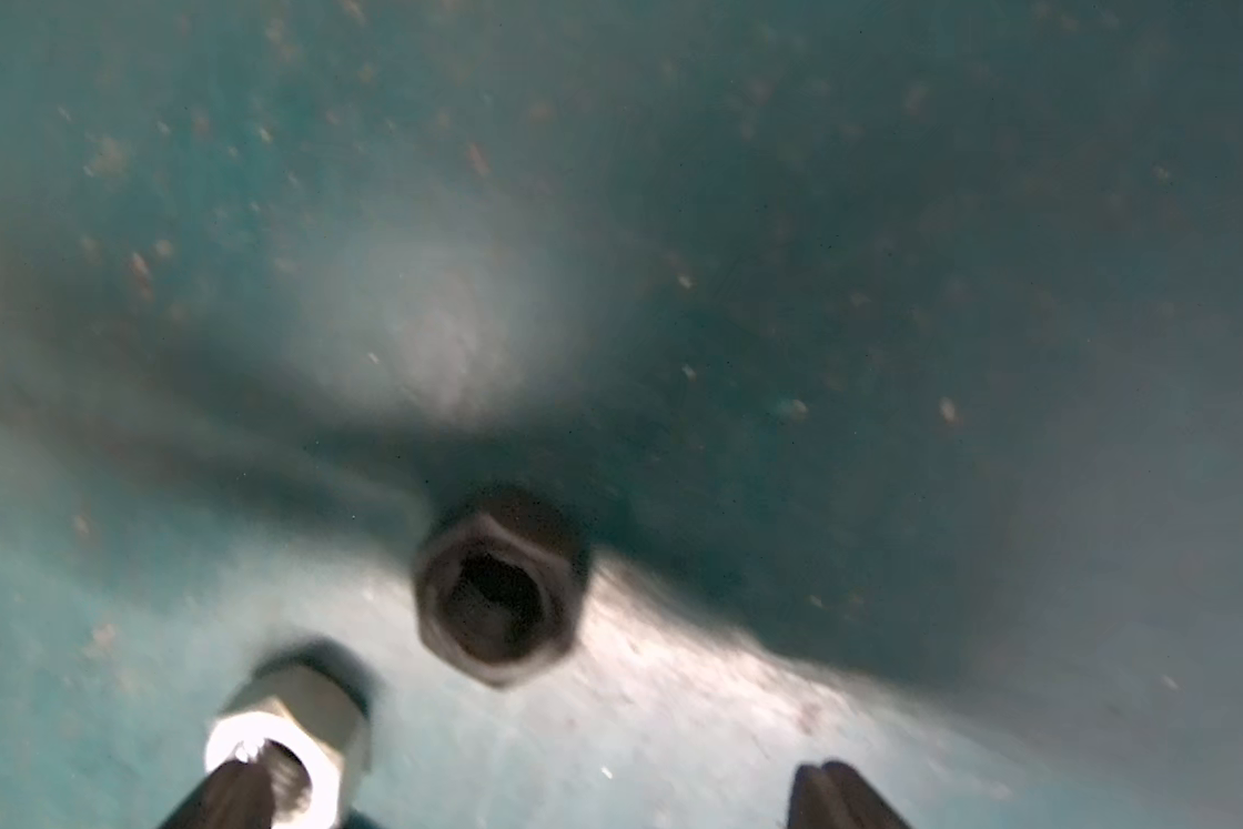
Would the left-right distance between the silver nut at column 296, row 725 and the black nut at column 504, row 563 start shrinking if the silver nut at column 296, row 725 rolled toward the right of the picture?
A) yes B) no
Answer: A
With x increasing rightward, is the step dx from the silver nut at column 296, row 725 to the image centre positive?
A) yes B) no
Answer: A
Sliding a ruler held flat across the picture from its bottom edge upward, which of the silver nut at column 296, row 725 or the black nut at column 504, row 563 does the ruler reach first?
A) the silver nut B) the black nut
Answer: A
